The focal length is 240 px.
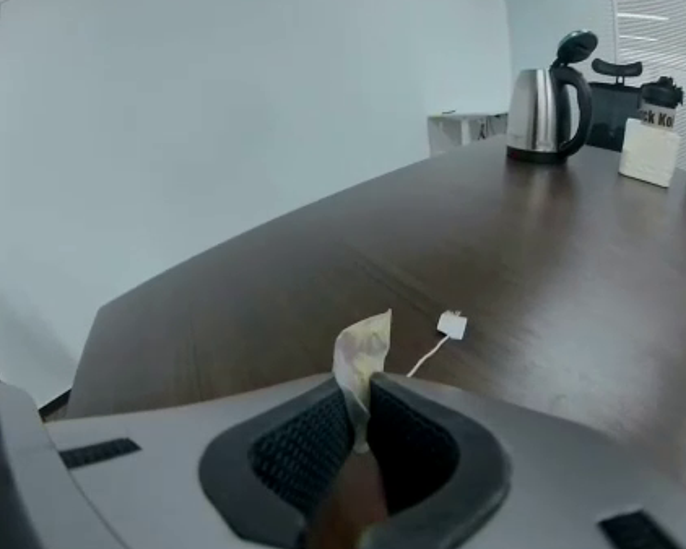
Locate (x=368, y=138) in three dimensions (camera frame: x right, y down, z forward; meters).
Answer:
(0.173, -0.997, 1.647)

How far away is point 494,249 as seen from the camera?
24.7 cm

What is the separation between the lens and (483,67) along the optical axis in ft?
6.020

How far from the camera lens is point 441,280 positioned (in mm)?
234

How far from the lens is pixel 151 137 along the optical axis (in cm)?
98.3

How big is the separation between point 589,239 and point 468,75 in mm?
2675

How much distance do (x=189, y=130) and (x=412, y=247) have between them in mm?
1386

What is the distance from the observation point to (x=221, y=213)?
135.6cm

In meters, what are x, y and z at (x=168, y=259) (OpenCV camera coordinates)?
(-1.011, -0.075, 1.284)

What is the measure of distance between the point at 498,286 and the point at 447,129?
7.998ft

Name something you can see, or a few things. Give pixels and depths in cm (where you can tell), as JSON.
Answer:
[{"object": "pale tea bag", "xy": [360, 351]}, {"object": "dark wooden table", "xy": [629, 285]}, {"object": "small white tag", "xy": [452, 327], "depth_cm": 18.7}, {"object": "steel kettle", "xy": [540, 114], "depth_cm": 37.4}]

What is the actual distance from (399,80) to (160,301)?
6.827 ft

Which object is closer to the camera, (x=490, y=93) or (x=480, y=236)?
(x=480, y=236)

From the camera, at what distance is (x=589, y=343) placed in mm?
133

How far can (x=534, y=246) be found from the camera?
23.2 centimetres

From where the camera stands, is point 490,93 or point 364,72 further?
point 490,93

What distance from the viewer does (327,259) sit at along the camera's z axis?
31.2 cm

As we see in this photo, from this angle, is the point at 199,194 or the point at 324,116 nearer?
the point at 199,194
